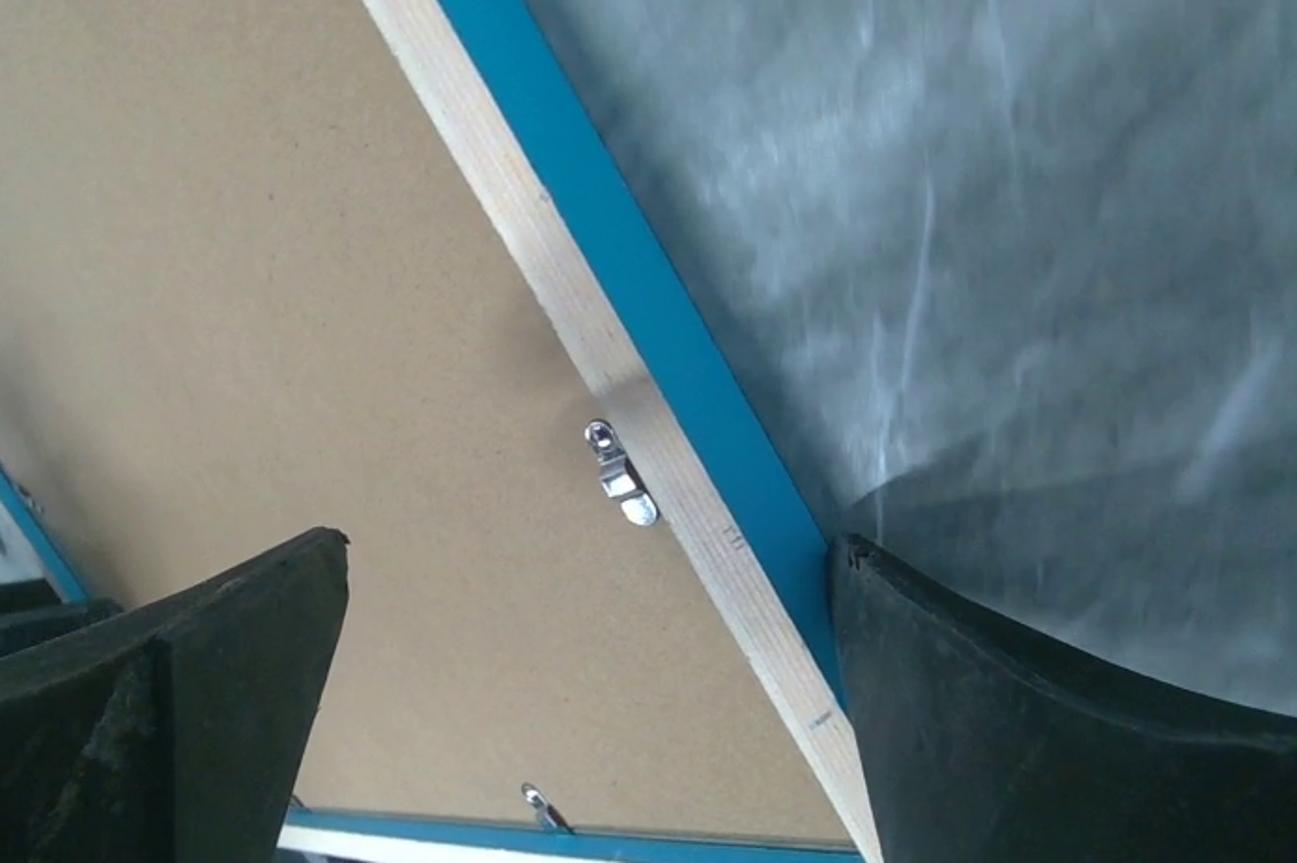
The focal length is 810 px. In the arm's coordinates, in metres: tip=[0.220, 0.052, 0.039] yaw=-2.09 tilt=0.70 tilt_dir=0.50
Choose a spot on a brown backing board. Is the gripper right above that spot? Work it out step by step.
Brown backing board: at (232, 327)
Where the gripper would land: (638, 500)
Gap right in the picture ≈ -0.140 m
Gap up in the picture ≈ 0.004 m
Picture right, in the arm's axes = (cos(yaw), sin(yaw)) = (cos(-2.09), sin(-2.09)) = (-0.496, -0.868)
Picture up, in the arm's axes = (-sin(yaw), cos(yaw)) = (0.868, -0.496)
Move = gap right * picture right + gap up * picture up = -0.140 * (-0.496, -0.868) + 0.004 * (0.868, -0.496) = (0.073, 0.120) m
New position = tip + move = (0.220, 0.052) + (0.073, 0.120) = (0.293, 0.172) m
Distance to move = sqrt(0.073^2 + 0.120^2) = 0.140 m
Lined up (within 0.02 m)? 0.140 >= 0.02, so no
